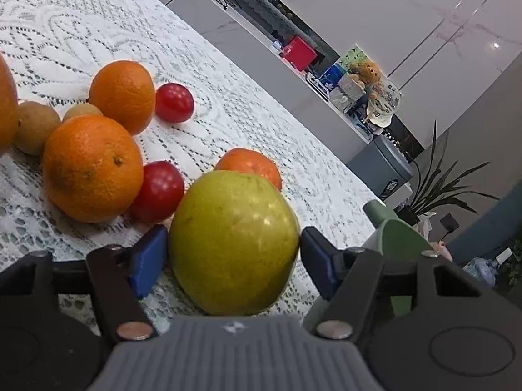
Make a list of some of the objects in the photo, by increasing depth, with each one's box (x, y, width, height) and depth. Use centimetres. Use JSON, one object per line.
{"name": "red grape", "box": [129, 161, 55, 62], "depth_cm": 16.3}
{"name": "red grape", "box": [155, 83, 39, 40], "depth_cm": 24.6}
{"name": "gray trash bin", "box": [347, 135, 66, 65], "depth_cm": 137.7}
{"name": "red box", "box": [280, 35, 37, 36], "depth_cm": 158.1}
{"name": "green potted plant", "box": [396, 121, 103, 104], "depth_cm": 168.8}

